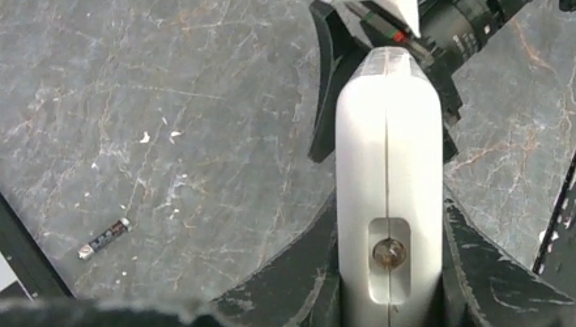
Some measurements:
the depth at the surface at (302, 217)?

0.488 meters

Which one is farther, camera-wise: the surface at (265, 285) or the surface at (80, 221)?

the surface at (80, 221)

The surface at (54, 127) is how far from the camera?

0.537 meters

